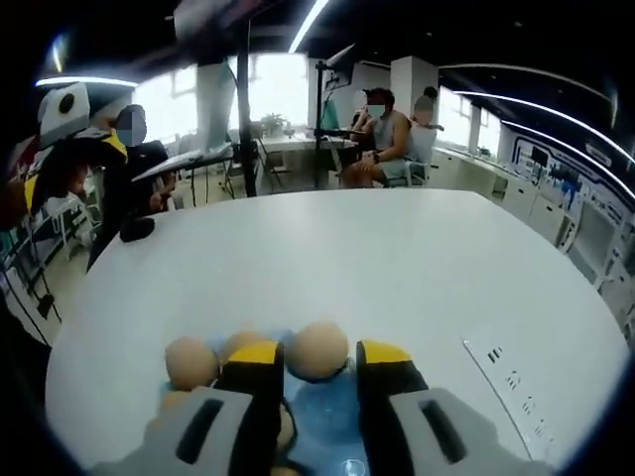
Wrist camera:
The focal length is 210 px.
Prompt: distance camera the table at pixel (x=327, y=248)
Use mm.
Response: approximately 309 mm

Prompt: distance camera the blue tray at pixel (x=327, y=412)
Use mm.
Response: approximately 101 mm

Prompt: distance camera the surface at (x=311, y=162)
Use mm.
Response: approximately 2026 mm

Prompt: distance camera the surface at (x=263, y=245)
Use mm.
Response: approximately 311 mm

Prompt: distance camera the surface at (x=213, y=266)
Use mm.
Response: approximately 263 mm

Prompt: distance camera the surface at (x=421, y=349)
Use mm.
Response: approximately 166 mm

